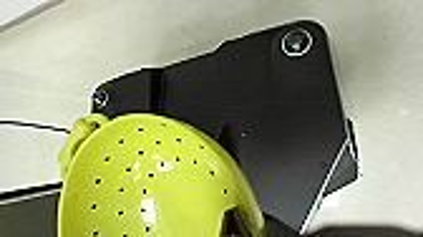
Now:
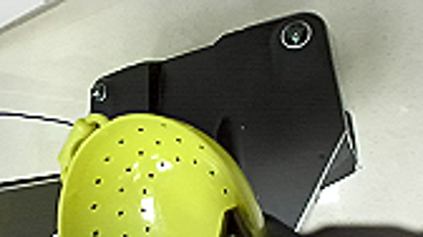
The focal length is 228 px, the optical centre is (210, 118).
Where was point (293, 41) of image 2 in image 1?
[293, 49]
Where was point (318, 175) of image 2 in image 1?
[321, 182]
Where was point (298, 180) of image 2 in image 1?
[298, 187]
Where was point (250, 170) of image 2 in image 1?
[251, 176]
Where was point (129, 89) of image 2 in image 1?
[131, 92]
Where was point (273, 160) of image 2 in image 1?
[273, 166]
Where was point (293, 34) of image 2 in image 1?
[293, 41]
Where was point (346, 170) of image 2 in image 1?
[348, 177]
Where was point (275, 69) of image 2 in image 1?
[277, 76]
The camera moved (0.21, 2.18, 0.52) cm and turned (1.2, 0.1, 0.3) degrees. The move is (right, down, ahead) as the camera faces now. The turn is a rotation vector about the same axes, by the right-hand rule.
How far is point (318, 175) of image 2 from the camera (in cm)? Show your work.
Match in image 1: (321, 182)
Lens distortion: small
Without the rotation = (321, 182) rotated by (-1.2, -0.1, -0.3) degrees = (322, 187)
Shift in y = 187 − 175 = 12 px
Pixels from centre = 187 − 118 = 69 px
Depth = (focal length × move down − pixels from centre × move ahead) / shift = (228 × 2.18 − 69 × 0.52) / 12 = (497.04 − 35.88) / 12 = 461.16 / 12 = 38.4 cm
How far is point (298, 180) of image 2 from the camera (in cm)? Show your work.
Match in image 1: (298, 187)
Lens distortion: small
Without the rotation = (298, 187) rotated by (-1.2, -0.1, -0.3) degrees = (298, 192)
Shift in y = 192 − 180 = 12 px
Pixels from centre = 192 − 118 = 74 px
Depth = (focal length × move down − pixels from centre × move ahead) / shift = (228 × 2.18 − 74 × 0.52) / 12 = (497.04 − 38.48) / 12 = 458.56 / 12 = 38.2 cm
